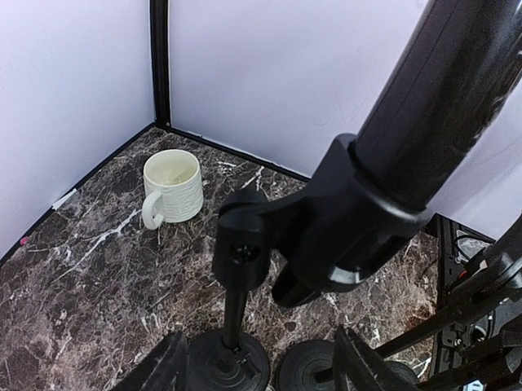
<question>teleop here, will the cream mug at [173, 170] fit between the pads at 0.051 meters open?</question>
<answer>no</answer>
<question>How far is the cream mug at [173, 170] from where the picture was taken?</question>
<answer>About 18.6 inches.</answer>
